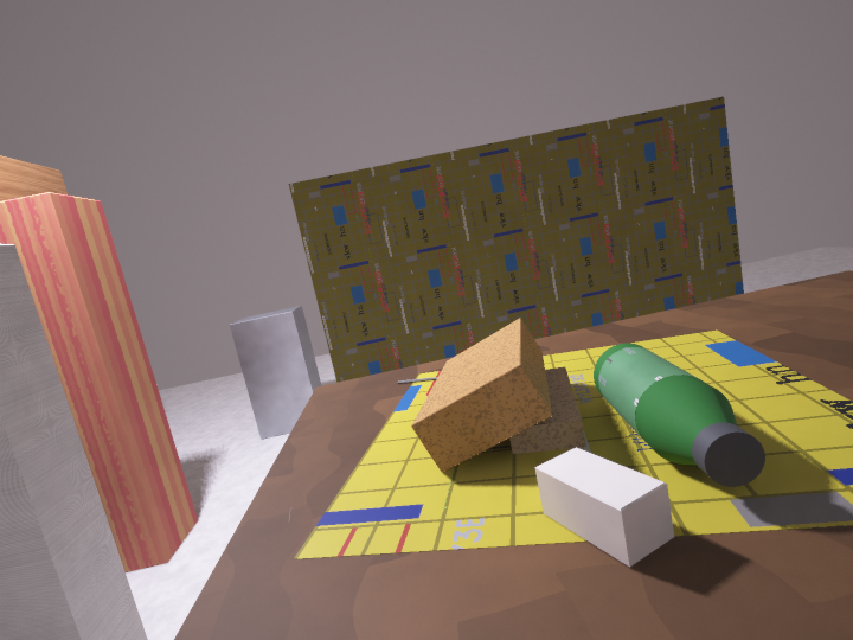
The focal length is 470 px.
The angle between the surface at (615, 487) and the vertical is 90°.
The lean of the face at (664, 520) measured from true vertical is 0°.
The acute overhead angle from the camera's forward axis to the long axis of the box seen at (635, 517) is 25°.
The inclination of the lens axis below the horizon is 9°.
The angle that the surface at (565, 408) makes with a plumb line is 90°.
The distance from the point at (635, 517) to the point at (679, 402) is 3.4 inches.
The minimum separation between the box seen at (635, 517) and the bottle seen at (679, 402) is 1.2 inches.
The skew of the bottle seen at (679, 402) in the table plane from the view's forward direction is 5°.
